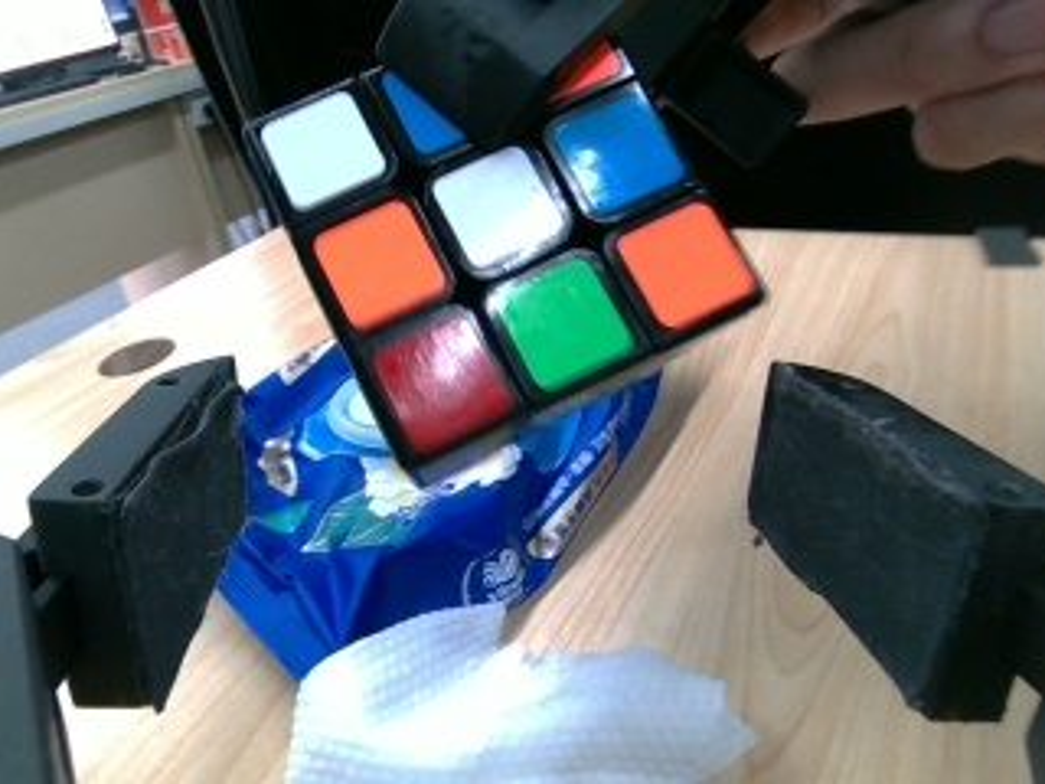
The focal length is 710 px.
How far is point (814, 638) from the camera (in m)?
0.20
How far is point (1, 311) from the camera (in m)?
1.49
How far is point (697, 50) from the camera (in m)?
0.15
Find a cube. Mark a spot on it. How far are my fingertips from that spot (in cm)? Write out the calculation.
Where the fingertips would meet: at (489, 404), depth ≈ 11.2 cm
Cube: at (504, 246), depth ≈ 10.0 cm
Forward = object depth - fingertip depth = 10.0 - 11.2 = -1.2 cm
Right of the fingertips ≈ 0.1 cm
Down from the fingertips ≈ -2.2 cm
Straight-line distance = sqrt(forward^2 + right^2 + down^2) = sqrt((-1.2)^2 + 0.1^2 + (-2.2)^2) = 2.5 cm
